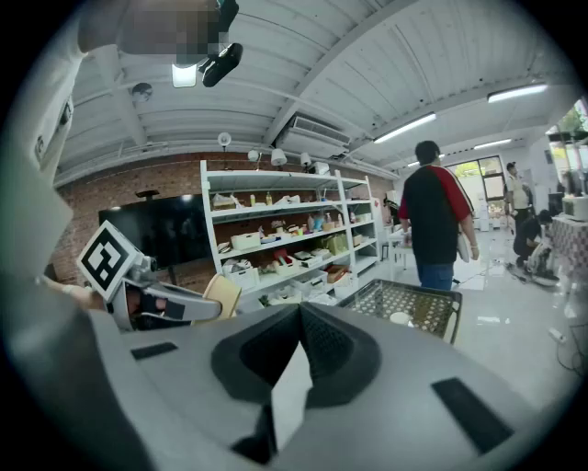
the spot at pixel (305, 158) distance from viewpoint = 1.9 m
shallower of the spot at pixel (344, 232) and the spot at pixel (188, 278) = The spot at pixel (188, 278)
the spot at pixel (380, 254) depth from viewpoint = 3.0 m
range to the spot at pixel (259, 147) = 2.0 m
